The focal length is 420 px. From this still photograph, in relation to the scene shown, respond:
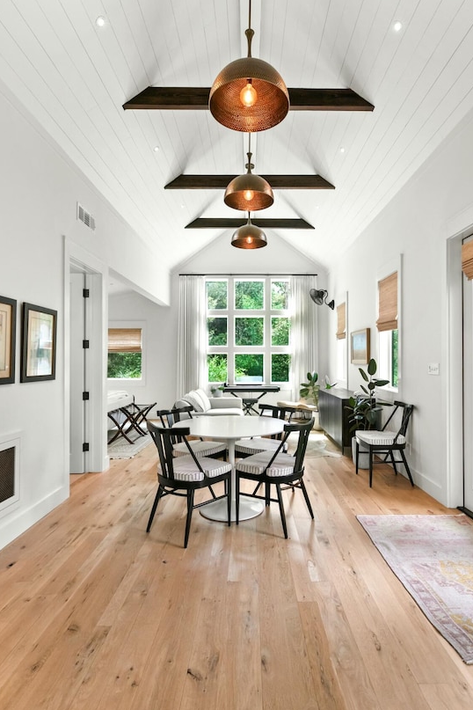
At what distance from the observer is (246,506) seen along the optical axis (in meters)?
3.62

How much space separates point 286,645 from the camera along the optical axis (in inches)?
74.7

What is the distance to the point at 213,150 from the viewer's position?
535cm

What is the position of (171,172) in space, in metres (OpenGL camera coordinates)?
(-0.84, 2.34, -5.44)

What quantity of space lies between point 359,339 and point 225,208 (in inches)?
130

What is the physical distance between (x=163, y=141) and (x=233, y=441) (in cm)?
332

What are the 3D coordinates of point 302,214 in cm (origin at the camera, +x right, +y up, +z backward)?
(116, 245, -729)

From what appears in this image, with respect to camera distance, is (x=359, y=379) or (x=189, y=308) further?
(x=189, y=308)

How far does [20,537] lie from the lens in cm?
310

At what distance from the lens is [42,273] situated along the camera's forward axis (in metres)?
3.45

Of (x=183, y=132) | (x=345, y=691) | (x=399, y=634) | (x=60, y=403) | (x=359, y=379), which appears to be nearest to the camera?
(x=345, y=691)

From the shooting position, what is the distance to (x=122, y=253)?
5.54 metres

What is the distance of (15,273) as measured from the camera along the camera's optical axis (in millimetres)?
3067

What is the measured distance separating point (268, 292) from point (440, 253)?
563cm

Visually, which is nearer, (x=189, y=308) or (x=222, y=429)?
(x=222, y=429)

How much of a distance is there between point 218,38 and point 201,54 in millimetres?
187

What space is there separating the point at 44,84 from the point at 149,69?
929mm

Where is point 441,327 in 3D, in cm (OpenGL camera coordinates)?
(176, 23, -356)

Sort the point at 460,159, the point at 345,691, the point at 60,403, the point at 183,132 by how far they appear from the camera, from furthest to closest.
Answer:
the point at 183,132, the point at 60,403, the point at 460,159, the point at 345,691

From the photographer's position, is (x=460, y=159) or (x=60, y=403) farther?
(x=60, y=403)

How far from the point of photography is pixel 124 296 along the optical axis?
9093 millimetres

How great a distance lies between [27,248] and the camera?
321 centimetres

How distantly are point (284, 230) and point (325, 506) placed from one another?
594cm
